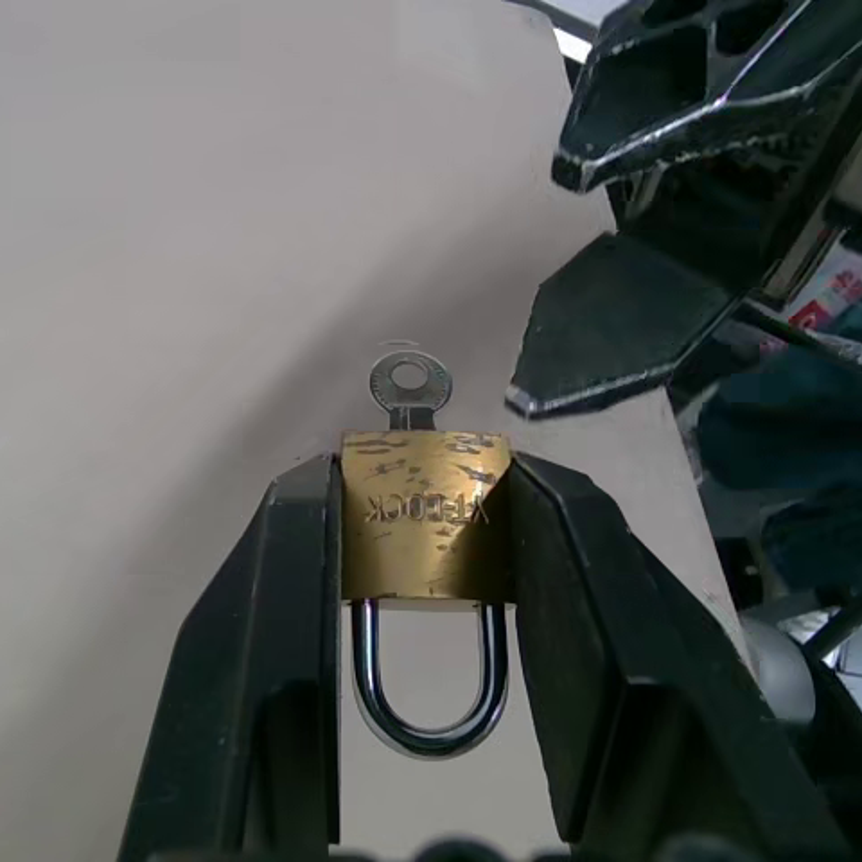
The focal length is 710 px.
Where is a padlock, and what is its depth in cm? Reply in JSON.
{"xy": [426, 503], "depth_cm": 9.7}
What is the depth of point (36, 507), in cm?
22.0
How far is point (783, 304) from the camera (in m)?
0.14
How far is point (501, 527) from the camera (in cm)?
9.7
